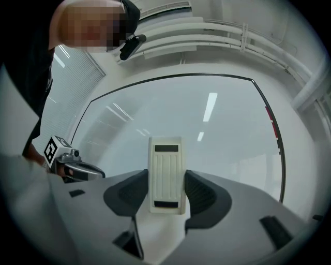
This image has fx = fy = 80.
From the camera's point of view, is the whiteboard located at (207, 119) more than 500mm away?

no

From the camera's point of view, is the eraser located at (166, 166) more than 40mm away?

yes

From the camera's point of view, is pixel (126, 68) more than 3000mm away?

no

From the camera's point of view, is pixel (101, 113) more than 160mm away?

yes

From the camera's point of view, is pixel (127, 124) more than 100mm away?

yes

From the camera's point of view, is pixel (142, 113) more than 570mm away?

no

